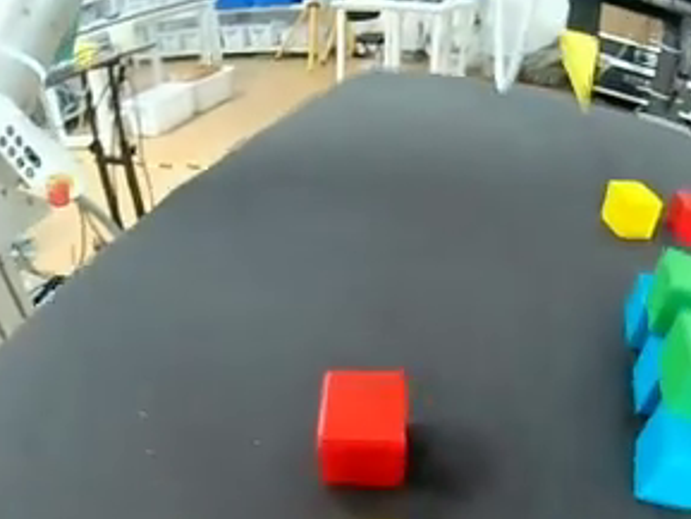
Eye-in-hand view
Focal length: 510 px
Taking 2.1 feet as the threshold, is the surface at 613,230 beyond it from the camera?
No

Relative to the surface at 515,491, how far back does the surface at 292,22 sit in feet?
Estimated 13.8 feet.

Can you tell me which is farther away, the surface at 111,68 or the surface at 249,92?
The surface at 249,92 sits farther back.

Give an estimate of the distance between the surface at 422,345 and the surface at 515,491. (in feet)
About 0.3 feet apart.

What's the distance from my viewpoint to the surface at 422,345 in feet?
It's roughly 0.8 feet from the lens.

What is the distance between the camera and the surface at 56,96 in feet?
Estimated at 10.1 feet.

